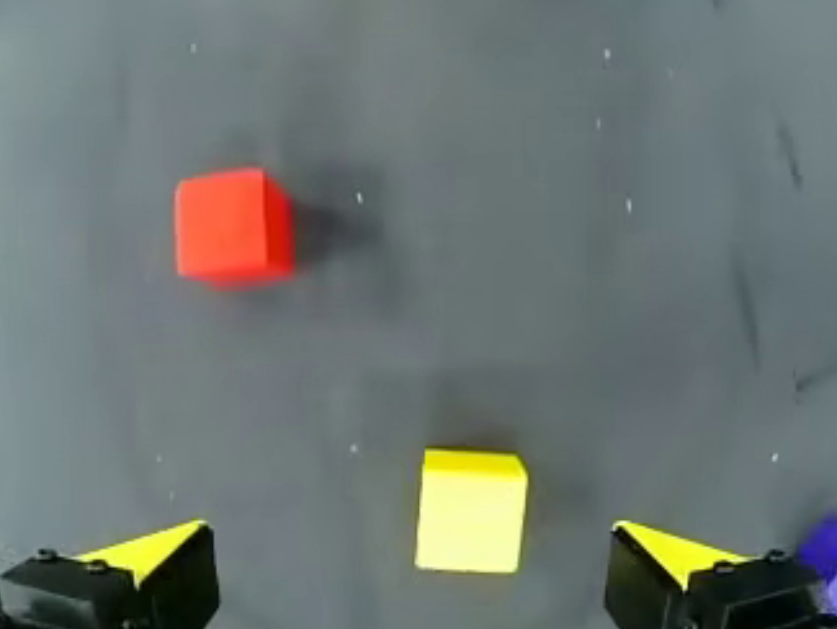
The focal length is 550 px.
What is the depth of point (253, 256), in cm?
15.3
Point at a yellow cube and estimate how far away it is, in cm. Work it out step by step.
Location: (475, 493)
Endpoints: (422, 508), (522, 516)
Size in pixels = √((522 − 422)² + (516 − 508)²) = 100 px
Real size ≈ 2.8 cm
Distance = focal length × real size ÷ size in pixels = 550 × 2.8 ÷ 100 = 15.4 cm
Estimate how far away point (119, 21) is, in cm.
18.9
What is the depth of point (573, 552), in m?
0.176
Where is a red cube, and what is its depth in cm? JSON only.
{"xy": [235, 241], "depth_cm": 15.3}
